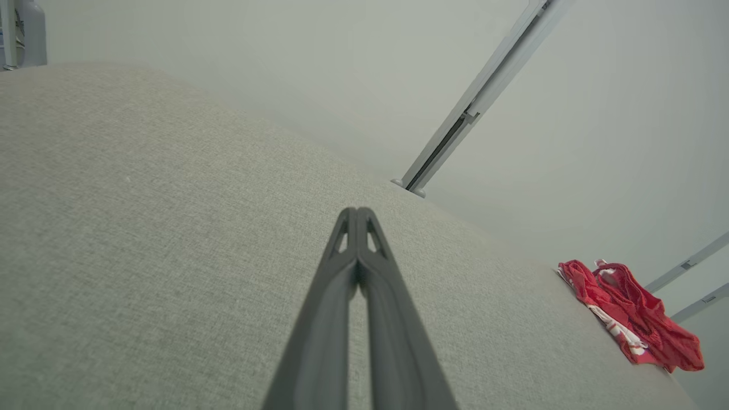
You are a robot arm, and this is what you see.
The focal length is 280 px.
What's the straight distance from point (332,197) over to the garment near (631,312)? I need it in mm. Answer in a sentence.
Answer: The estimated distance from the garment near (631,312) to point (332,197) is 539 mm.
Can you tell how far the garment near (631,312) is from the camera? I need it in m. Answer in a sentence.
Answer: The garment near (631,312) sits 0.447 m from the camera.
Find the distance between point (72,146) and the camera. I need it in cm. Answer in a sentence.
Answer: Point (72,146) lies at roughly 21.1 cm from the camera.
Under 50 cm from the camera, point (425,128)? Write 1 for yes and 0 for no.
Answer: 0
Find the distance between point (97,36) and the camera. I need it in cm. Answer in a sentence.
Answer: Looking through the camera, point (97,36) is about 66.3 cm away.
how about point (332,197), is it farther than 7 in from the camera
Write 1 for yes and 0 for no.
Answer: 1
